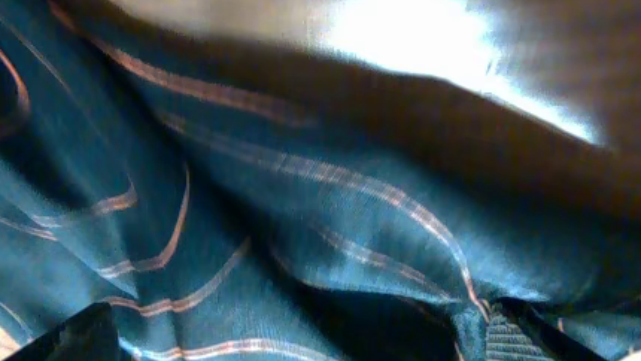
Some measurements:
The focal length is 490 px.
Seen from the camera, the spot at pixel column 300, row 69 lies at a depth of 7.9 centimeters.
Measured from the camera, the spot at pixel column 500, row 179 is 8.0 centimeters away.
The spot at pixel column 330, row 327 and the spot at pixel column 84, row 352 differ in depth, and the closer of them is the spot at pixel column 84, row 352.
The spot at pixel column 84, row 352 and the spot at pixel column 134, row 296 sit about 3.1 centimeters from each other.
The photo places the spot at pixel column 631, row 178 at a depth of 7.2 centimeters.
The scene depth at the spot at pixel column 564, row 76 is 6.6 centimeters.
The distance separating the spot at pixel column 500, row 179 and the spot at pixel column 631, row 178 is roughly 1.8 centimeters.
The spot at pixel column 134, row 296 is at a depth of 11.1 centimeters.
